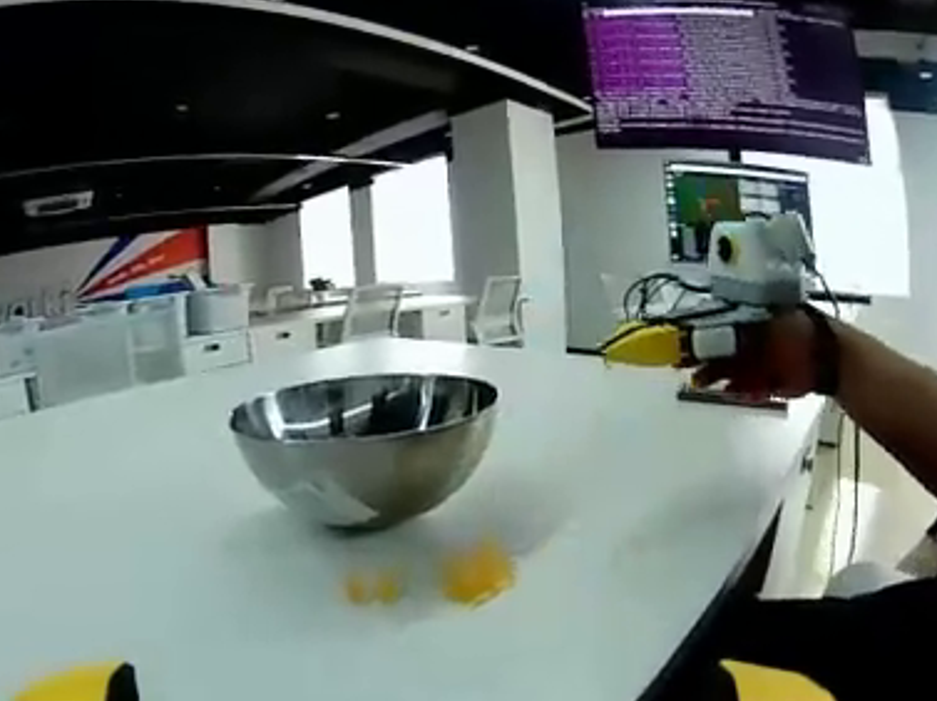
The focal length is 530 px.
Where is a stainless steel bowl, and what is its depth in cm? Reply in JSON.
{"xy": [361, 451], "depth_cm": 29.8}
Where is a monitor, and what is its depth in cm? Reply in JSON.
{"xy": [709, 195], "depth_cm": 90.1}
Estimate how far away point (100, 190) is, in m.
5.065
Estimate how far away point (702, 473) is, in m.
0.427
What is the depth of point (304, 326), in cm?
291.9
